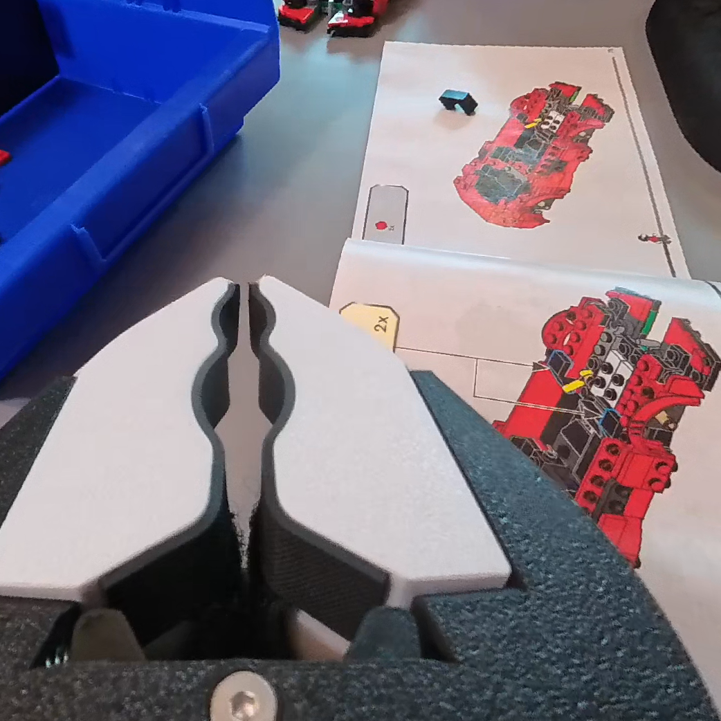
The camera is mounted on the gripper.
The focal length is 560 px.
1. How far is the surface at <598, 67> from where the picture was taken?
A. 31.8 cm B. 65.7 cm
A
2. the depth at the surface at <216, 121>?
A. 90.7 cm B. 44.8 cm C. 183.8 cm D. 22.1 cm
D
3. Distance of the surface at <284, 408> from camera < 6 cm?
A. Yes B. No
B
4. Please report the distance between the lens and the surface at <411, 48>.
A. 32.6 cm B. 19.1 cm C. 55.4 cm D. 94.4 cm
A
5. Is the surface at <432, 349> nearer to the camera than the surface at <136, 561>, or the other way round?
A. the surface at <432, 349> B. the surface at <136, 561>
B
